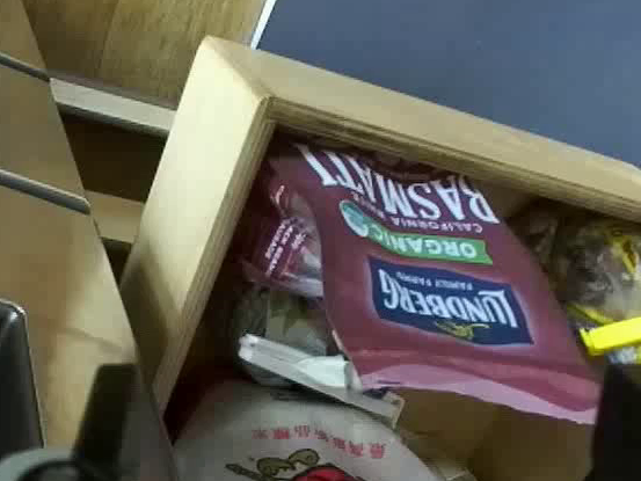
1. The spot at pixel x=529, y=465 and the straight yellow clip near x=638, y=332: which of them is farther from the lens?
The spot at pixel x=529, y=465 sits farther back.
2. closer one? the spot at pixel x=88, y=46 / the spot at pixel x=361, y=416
That's the spot at pixel x=361, y=416.
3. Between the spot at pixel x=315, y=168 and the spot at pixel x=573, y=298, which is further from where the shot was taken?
The spot at pixel x=573, y=298 sits farther back.
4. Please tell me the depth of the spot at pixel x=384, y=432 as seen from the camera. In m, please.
Maybe 0.48 meters.
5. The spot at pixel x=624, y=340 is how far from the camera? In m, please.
It's 0.52 meters away.
